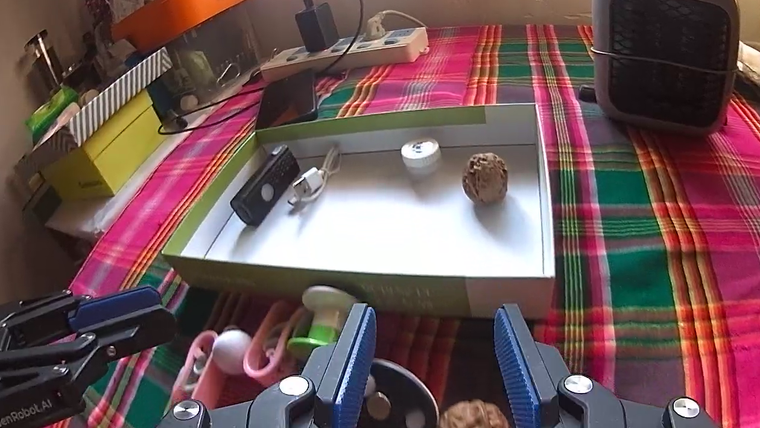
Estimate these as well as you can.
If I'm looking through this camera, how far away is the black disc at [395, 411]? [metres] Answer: The camera is 0.132 m from the black disc at [395, 411].
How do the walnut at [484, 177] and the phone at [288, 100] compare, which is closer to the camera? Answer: I'd say the walnut.
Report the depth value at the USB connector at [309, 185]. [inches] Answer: Approximately 10.3 in.
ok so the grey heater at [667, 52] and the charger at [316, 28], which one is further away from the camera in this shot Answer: I'd go with the charger.
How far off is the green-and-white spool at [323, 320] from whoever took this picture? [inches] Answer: About 6.5 in.
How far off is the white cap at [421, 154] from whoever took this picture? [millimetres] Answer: About 249 mm.
